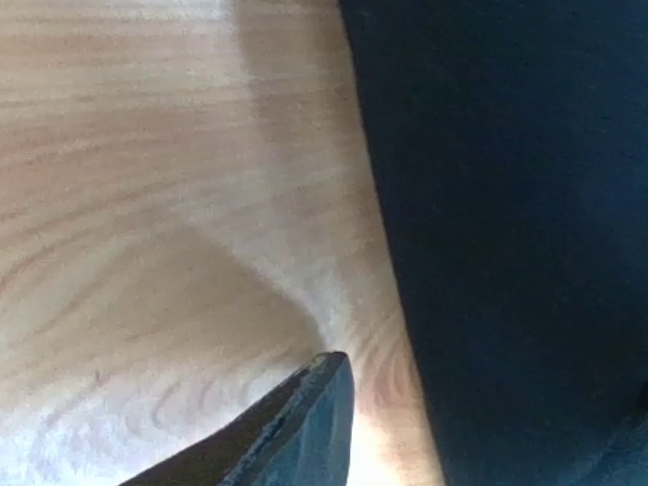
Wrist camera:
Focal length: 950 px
### Is the surface at 8,254 less than 0.06 m from the camera? Return a boolean.
False

### What's the depth to the surface at 75,264 in meters? Just the number.
0.128

### What distance is there between the surface at 442,426 and the surface at 565,308 in meters? Just the number.
0.036

### I'm trying to tell which is farther from the camera, the surface at 117,336 or the surface at 442,426.
surface at 442,426

### Estimate the camera's range to the surface at 151,124. (Unit: meters) Just the number.
0.123

### How far is the surface at 565,308 from me, looking through this camera in meters? Just the number.
0.140

### Guess how far the surface at 152,118 is from the lens. (Unit: meters) Just the number.
0.123

